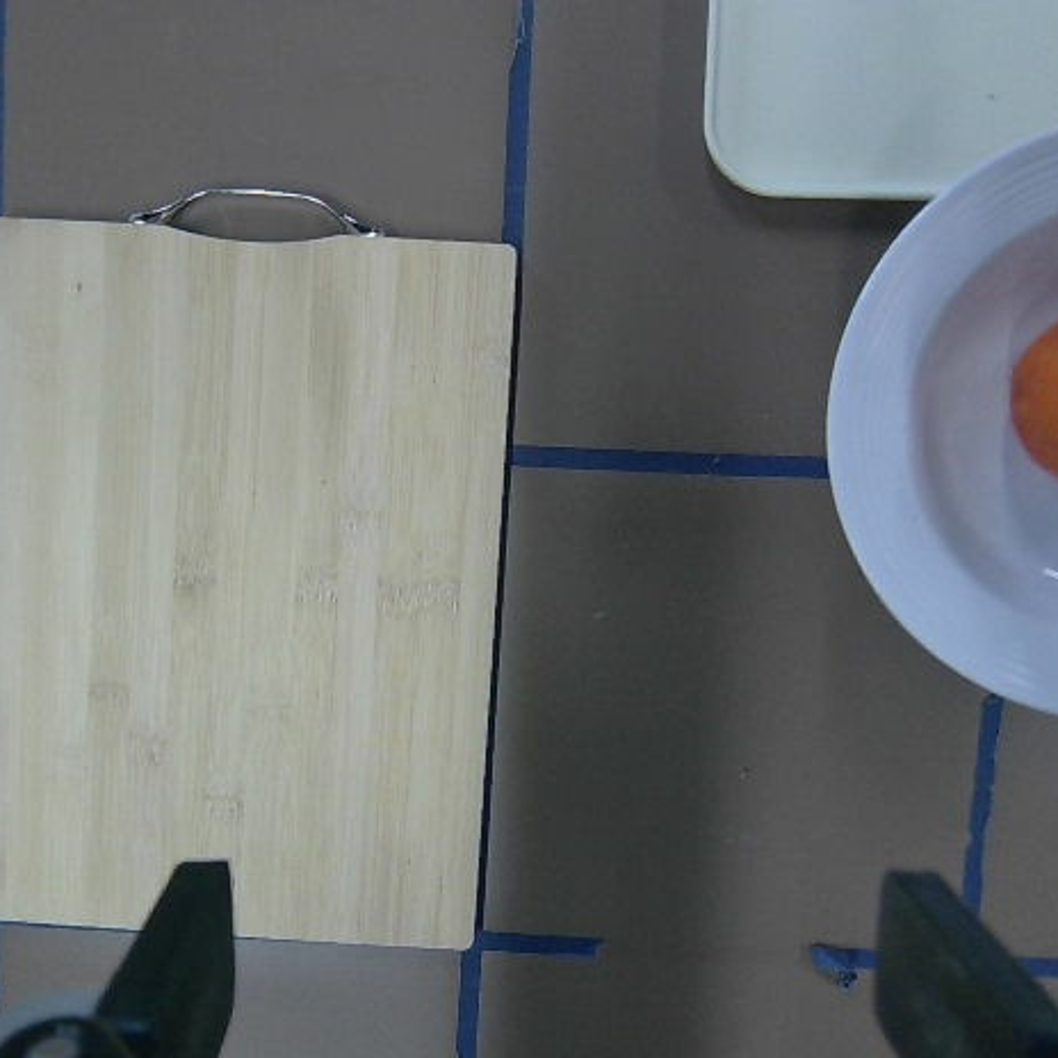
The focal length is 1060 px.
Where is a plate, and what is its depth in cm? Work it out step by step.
Location: (1018, 575)
Edge pixels: (993, 158), (993, 689)
Span in pixels = 689 - 158 = 531 px
True span ≈ 19.1 cm
Distance = focal length * true span / span in pixels = 1060 * 19.1 / 531 = 38.1 cm
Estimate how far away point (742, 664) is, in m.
0.505
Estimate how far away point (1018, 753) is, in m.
0.504
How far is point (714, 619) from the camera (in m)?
0.503
